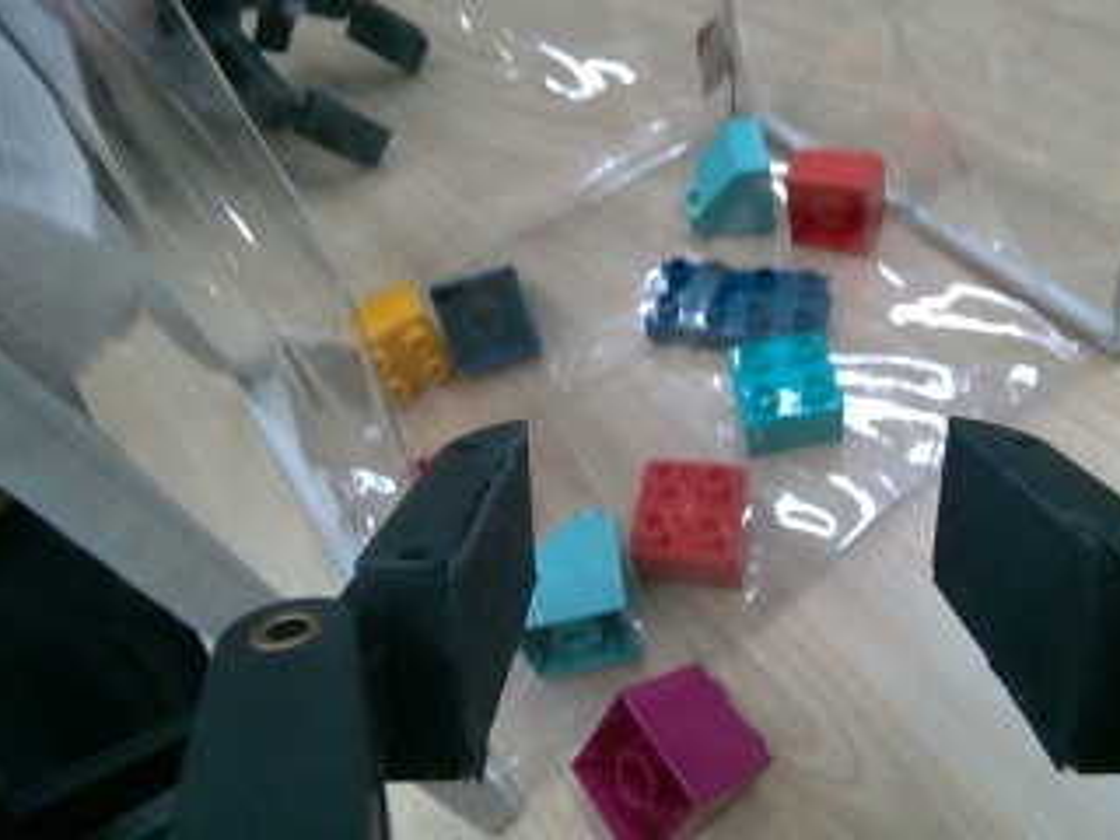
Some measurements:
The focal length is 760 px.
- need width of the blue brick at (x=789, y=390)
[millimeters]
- 29 millimeters
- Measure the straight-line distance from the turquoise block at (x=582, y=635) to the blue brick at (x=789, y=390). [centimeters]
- 9.6 centimeters
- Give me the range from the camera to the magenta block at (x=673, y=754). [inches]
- 6.8 inches
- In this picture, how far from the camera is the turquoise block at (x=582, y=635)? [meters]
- 0.207 meters
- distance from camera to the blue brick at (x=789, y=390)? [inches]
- 9.4 inches
